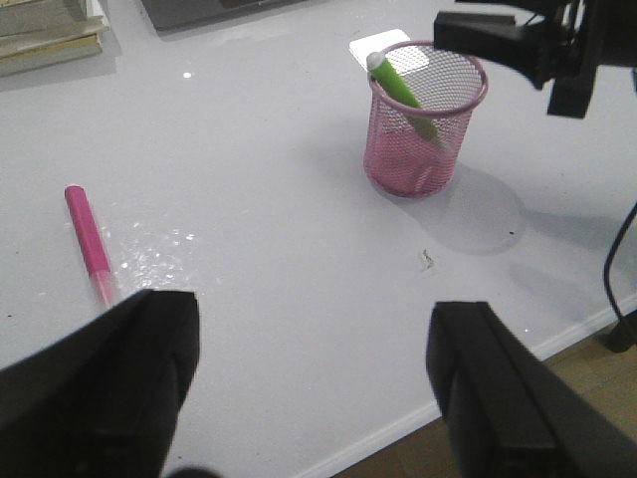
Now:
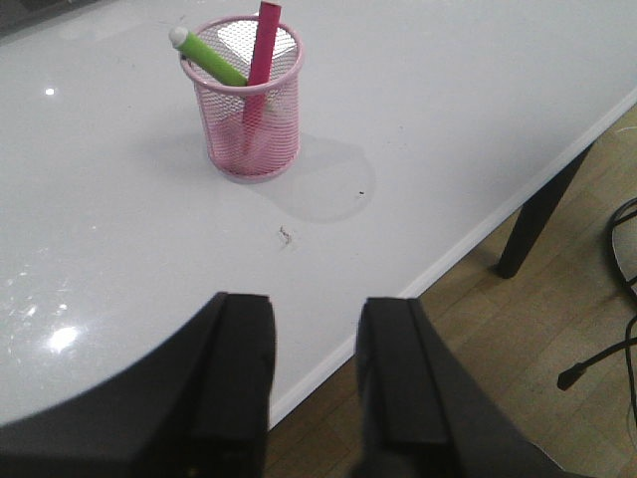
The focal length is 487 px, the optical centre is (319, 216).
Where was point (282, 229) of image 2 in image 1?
[425, 252]
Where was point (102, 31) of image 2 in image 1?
[282, 35]
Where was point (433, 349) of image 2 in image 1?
on the gripper
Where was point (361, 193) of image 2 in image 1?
[512, 233]
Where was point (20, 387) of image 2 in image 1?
hidden
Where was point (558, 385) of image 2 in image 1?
out of view
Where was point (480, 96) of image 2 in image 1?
out of view
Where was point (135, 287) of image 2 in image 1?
[282, 275]
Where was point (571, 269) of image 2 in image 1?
out of view
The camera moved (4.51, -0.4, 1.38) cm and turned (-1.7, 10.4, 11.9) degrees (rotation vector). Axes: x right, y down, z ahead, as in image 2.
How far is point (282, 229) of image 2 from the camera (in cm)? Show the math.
In image 1: (425, 252)
Lens distortion: small
Corrected for the turn = (425, 252) rotated by (1.7, -10.4, -11.9) degrees = (339, 224)
Parallax in x = 339 - 282 = 57 px
Pixels from centre = 339 - 319 = 20 px
Depth = (focal length × move right - pixels from centre × move ahead) / parallax = (487 × 4.51 - 20 × 1.38) / 57 = (2196.37 - 27.6) / 57 = 2168.77 / 57 = 38.0 cm
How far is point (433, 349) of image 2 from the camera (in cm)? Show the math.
In image 1: it moves with the camera, so can't triangulate
Depth by eye ≈ 9.5 cm
